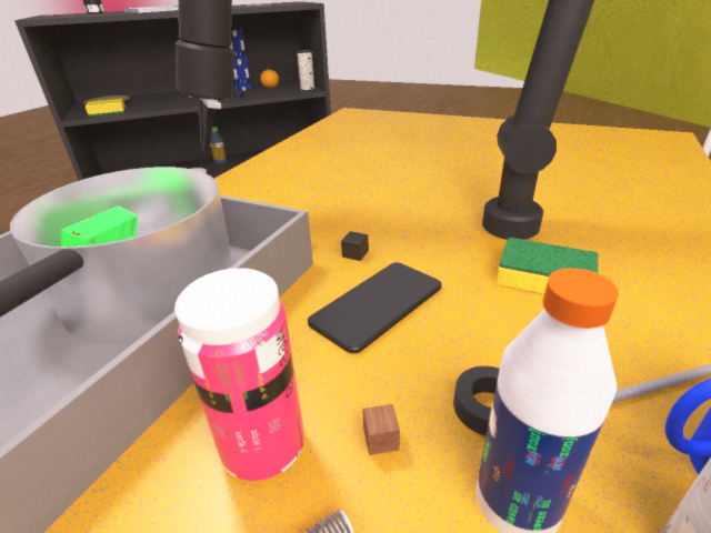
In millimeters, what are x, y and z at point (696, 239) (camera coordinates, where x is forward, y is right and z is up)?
(583, 454, 36)

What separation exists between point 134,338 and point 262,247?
0.518ft

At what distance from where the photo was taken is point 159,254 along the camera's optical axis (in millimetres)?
412

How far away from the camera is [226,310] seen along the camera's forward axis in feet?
0.823

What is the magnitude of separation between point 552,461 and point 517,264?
0.291m

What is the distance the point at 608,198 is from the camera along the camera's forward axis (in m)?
0.699

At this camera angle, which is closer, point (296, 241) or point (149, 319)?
point (149, 319)

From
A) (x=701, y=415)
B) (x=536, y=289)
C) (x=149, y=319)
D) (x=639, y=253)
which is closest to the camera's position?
(x=701, y=415)

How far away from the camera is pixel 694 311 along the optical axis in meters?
0.461

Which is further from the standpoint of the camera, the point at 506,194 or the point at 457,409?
the point at 506,194

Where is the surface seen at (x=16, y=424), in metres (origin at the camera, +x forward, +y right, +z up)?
(0.366, -0.284, -0.132)

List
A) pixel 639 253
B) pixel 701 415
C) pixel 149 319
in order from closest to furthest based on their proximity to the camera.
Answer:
pixel 701 415 < pixel 149 319 < pixel 639 253

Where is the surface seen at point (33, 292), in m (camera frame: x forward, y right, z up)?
(0.333, -0.245, -0.020)

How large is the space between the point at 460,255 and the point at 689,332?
25.0cm

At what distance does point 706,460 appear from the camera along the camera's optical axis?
30.5 centimetres

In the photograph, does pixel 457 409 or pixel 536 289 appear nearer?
pixel 457 409

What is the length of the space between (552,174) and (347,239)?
449 mm

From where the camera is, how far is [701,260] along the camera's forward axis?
0.541 metres

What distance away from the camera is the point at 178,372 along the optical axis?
1.248 feet

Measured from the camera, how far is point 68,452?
11.76 inches

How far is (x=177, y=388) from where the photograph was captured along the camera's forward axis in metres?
0.383

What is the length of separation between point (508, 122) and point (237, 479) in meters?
0.507

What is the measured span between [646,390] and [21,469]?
462mm
